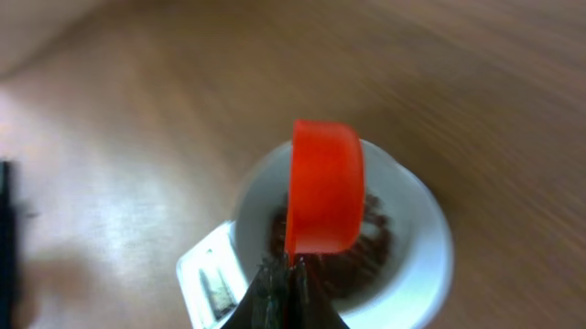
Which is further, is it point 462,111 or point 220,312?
point 462,111

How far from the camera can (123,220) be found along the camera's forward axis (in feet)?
1.178

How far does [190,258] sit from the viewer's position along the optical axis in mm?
283

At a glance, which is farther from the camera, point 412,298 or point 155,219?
point 155,219

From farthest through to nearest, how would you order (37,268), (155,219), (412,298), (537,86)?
(37,268) → (155,219) → (537,86) → (412,298)

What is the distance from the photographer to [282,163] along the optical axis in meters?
0.225

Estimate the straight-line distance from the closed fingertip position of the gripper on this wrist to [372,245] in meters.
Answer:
0.129

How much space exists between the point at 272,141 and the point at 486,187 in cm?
21.1

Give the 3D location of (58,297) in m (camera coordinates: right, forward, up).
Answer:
(-0.267, 0.338, -0.153)

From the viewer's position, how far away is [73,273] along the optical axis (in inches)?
13.62

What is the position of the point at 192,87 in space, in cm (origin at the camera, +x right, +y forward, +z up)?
(-14.4, 43.7, 11.3)

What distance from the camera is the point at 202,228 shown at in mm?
315

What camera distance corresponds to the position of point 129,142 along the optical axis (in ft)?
1.396

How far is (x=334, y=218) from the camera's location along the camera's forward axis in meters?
0.098

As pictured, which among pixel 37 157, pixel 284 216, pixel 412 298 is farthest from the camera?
pixel 37 157

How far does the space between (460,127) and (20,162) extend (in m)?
0.657

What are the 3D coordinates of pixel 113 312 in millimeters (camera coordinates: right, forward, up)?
(-182, 304, -153)

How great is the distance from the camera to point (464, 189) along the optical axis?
247 millimetres

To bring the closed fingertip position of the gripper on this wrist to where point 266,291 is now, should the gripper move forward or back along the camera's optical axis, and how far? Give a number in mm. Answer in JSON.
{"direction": "back", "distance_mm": 25}

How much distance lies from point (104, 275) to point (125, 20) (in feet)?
1.779

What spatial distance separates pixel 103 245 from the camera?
0.350 m

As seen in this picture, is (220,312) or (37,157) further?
(37,157)

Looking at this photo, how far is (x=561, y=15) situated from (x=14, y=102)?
0.912 meters

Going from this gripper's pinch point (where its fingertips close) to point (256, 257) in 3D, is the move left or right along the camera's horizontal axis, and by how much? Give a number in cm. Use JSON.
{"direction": "left", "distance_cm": 2.3}

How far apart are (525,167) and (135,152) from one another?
442mm

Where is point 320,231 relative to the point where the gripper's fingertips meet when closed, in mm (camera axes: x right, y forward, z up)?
(10, 4, 12)

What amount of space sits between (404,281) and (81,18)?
89.4 cm
